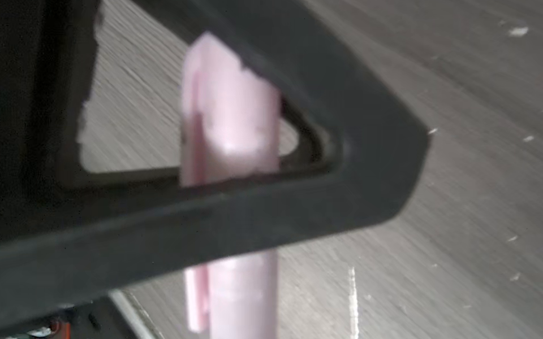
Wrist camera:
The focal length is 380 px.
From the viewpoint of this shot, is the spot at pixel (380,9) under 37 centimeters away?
yes
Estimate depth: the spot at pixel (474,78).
about 19.5 centimeters
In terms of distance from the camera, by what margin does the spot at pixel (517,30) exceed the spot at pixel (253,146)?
about 13.3 centimeters
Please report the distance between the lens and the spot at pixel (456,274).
about 18.8 centimeters
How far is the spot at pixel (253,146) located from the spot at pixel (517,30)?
about 18.6 centimeters
